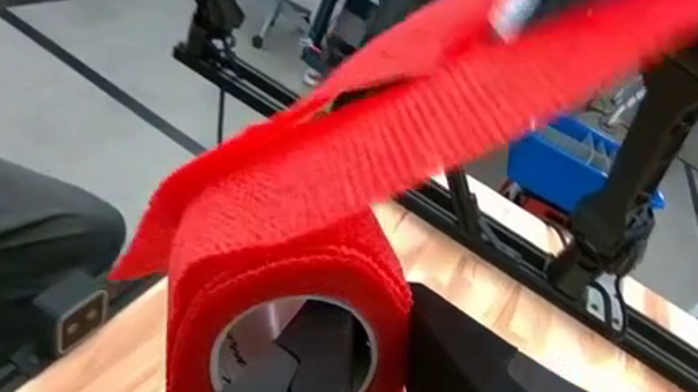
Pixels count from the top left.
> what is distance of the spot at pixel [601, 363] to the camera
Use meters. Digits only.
0.625
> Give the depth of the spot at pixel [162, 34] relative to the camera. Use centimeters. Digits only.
254.6
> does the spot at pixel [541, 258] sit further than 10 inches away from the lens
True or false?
true
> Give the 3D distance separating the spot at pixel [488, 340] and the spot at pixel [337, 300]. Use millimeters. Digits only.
25
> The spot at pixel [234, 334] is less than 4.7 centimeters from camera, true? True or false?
false
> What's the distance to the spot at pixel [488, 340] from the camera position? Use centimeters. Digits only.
7.7
